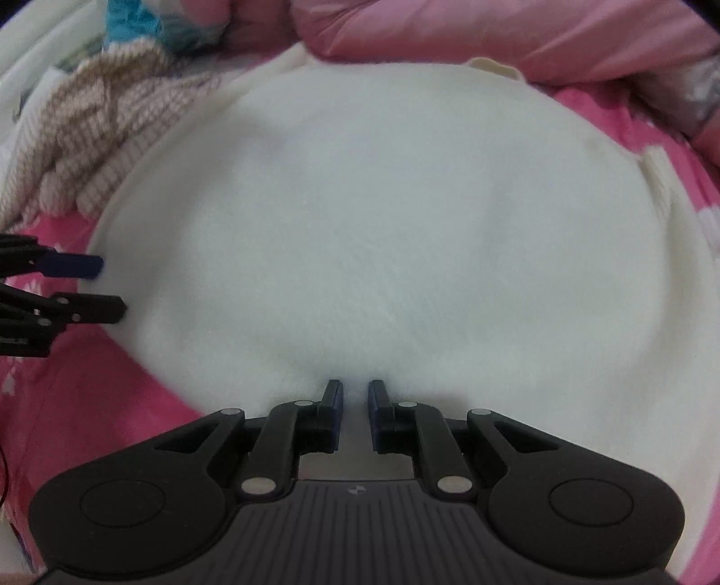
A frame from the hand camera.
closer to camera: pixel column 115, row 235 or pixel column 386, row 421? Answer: Pixel column 386, row 421.
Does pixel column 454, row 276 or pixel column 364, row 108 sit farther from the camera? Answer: Pixel column 364, row 108.
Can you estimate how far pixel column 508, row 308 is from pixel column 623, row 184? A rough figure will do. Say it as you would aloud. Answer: Fifteen centimetres.
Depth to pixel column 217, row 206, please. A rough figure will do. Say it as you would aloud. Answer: Nineteen centimetres.
